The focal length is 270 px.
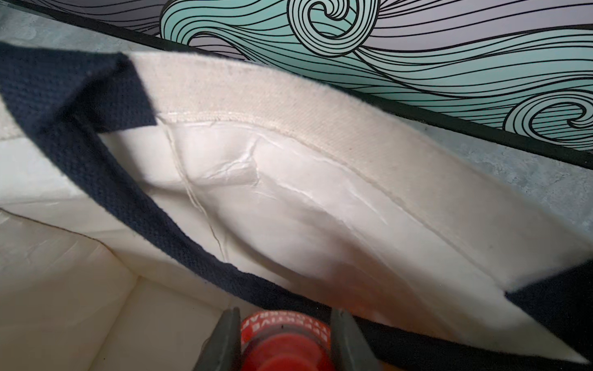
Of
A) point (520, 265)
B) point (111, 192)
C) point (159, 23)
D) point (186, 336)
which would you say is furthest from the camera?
point (159, 23)

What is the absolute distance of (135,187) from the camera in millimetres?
110

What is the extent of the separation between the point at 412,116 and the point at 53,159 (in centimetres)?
41.6

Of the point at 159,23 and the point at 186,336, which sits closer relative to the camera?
the point at 186,336

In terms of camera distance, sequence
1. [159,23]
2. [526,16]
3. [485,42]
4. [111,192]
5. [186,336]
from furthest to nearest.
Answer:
[159,23] > [485,42] > [526,16] > [186,336] > [111,192]

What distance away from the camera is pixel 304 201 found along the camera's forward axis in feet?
0.341

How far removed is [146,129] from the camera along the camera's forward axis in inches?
3.70

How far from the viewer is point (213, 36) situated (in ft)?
1.386

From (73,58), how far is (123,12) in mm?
479

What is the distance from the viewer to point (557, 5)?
0.274m

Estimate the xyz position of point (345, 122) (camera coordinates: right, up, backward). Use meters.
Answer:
(0.014, 0.017, -0.078)

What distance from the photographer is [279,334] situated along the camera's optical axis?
0.249ft

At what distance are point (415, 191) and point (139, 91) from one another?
8.9 cm

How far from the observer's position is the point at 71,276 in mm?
195

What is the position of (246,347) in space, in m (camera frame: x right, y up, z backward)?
(-0.014, -0.043, -0.080)

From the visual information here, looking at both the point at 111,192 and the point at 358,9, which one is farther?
the point at 358,9

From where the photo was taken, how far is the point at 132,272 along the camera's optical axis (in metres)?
0.253

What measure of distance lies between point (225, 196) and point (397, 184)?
71 millimetres

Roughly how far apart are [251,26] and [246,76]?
1.210 feet

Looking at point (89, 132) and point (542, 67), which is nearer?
point (89, 132)

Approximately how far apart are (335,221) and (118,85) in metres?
0.085

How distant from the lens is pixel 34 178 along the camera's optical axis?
0.111 meters

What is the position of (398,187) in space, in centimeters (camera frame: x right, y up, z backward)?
(2.9, 0.0, -8.0)
